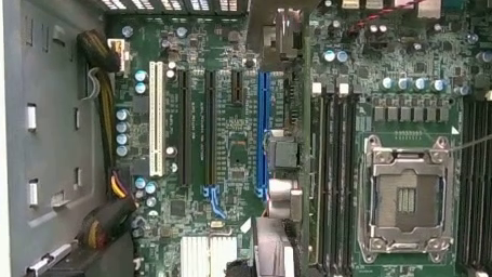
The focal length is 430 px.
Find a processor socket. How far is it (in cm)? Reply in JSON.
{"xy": [407, 184], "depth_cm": 33.9}
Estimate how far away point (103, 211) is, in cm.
27.1
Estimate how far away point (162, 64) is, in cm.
31.8
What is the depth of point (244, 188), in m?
0.337
